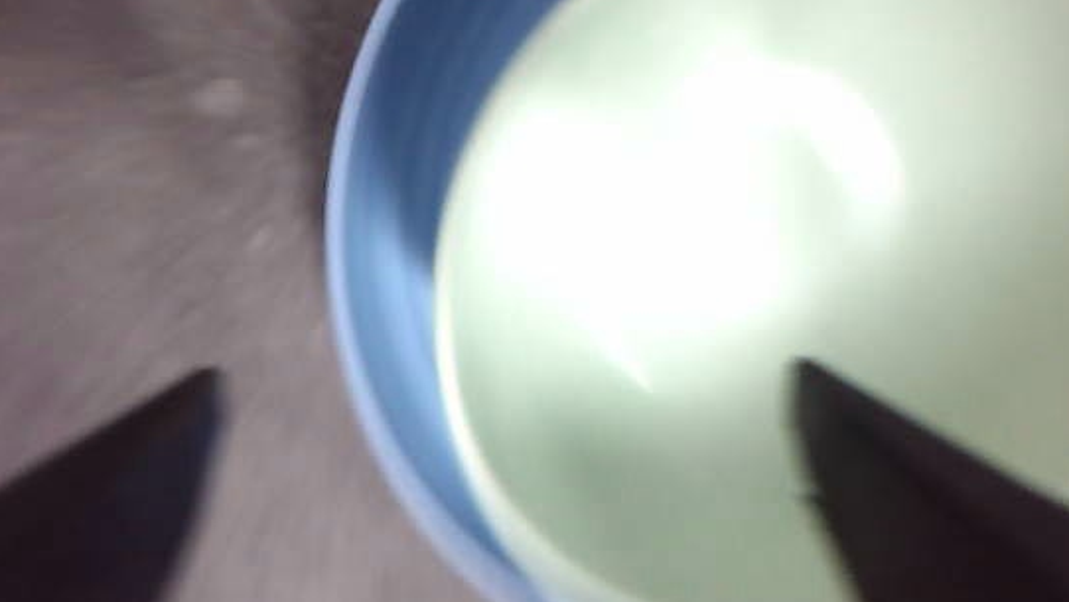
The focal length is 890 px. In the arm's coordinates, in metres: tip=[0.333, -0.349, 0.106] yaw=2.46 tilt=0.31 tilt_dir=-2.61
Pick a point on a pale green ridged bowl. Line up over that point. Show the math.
Pale green ridged bowl: at (791, 253)
Spot straight below the gripper: (491, 320)
Error right in the image ~ 0.070 m
Error up in the image ~ 0.005 m
Image right, in the arm's axes = (cos(yaw), sin(yaw)) = (cos(2.46), sin(2.46)) = (-0.777, 0.630)
Image up, in the arm's axes = (-sin(yaw), cos(yaw)) = (-0.630, -0.777)
Move = error right * image right + error up * image up = 0.070 * (-0.777, 0.630) + 0.005 * (-0.630, -0.777) = (-0.058, 0.040) m
Target = tip + move = (0.333, -0.349) + (-0.058, 0.040) = (0.275, -0.309) m
Distance to move = sqrt((-0.058)**2 + 0.040**2) = 0.070 m
Lined up before the move (within 0.02 m)? 0.070 >= 0.02, so no
